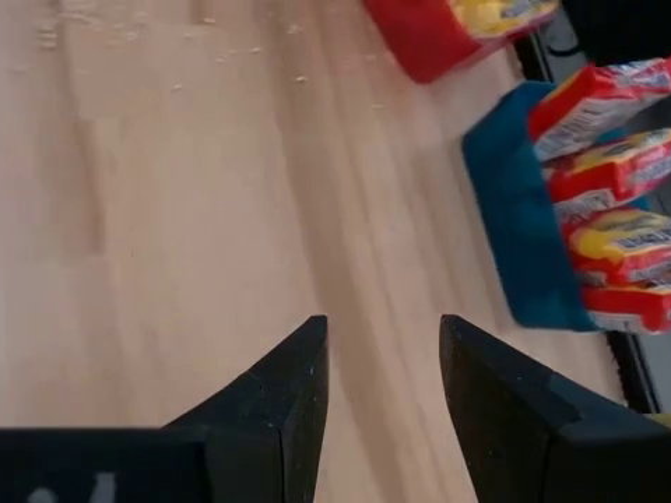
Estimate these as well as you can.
Need to know if point (130,405) is further from the camera than point (456,443). (yes/no) no
Need to know if point (136,329) is further from the camera than point (604,315). (yes/no) no
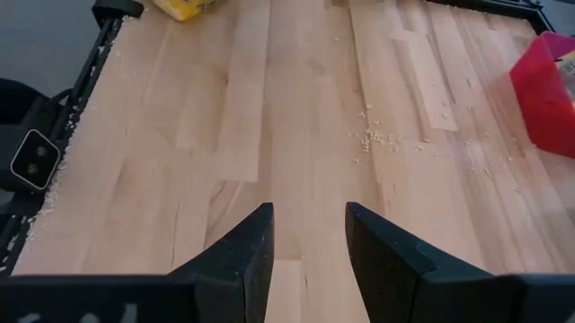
Need to know if point (551,174) is further from the camera than point (507,266). (yes/no) yes
Need to know if point (57,93) is further from the camera than point (181,237). (yes/no) yes
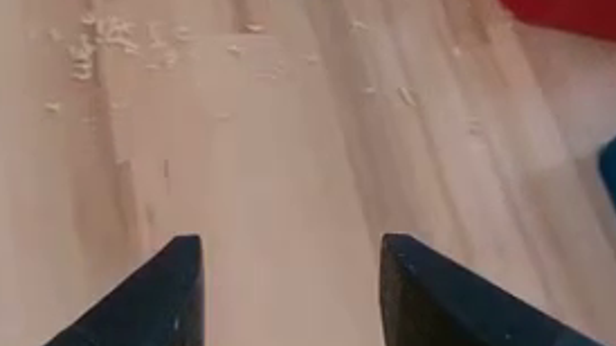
Need to know if point (345,10) is further from the camera than point (113,340). (yes/no) yes
Need to know if point (448,14) is further from the camera than point (34,10). (yes/no) yes
